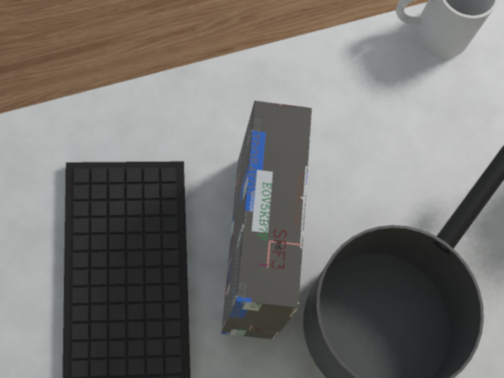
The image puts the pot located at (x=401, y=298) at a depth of 100 centimetres.
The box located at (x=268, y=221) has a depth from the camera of 84 centimetres.
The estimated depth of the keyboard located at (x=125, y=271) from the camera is 96 centimetres.
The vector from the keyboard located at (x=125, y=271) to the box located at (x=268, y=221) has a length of 20 centimetres.
